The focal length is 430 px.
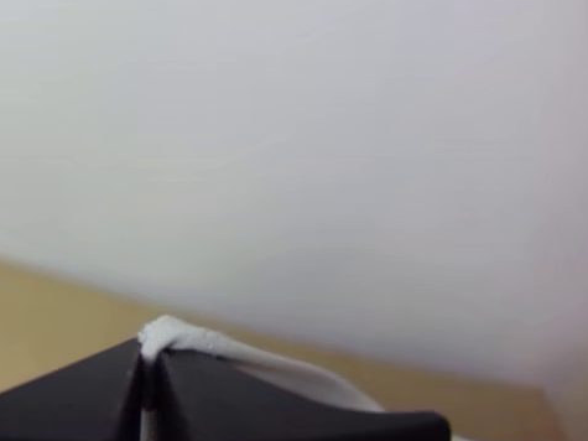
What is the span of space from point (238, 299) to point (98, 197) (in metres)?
0.239

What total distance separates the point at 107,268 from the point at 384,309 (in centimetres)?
42.0

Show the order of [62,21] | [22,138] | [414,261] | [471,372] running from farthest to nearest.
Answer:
[471,372] → [414,261] → [22,138] → [62,21]

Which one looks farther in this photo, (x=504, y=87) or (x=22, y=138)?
(x=504, y=87)

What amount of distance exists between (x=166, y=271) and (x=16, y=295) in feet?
0.663

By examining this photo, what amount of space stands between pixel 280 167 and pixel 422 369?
46.4 cm

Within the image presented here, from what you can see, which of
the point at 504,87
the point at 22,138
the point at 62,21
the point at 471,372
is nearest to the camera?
the point at 62,21

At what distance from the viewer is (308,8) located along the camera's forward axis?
0.442 metres

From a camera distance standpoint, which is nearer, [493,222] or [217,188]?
[217,188]

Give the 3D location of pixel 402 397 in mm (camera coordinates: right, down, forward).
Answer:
(191, 270, 631)

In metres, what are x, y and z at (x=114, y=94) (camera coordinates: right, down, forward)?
(-0.194, -0.145, 0.435)

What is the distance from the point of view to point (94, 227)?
50.1cm

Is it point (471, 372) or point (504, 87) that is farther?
point (471, 372)

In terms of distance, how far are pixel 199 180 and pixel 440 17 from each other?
0.373m

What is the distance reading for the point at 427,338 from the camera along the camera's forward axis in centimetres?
70.9

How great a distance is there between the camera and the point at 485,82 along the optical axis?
529 mm

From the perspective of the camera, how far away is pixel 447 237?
624mm

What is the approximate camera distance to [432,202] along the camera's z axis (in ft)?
1.938

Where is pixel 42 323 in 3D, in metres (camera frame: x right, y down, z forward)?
(-0.291, 0.126, 0.433)

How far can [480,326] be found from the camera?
0.730 m

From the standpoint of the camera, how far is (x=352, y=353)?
68.2 centimetres

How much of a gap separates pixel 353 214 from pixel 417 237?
0.116 m

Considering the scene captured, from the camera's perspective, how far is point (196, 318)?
22.88 inches
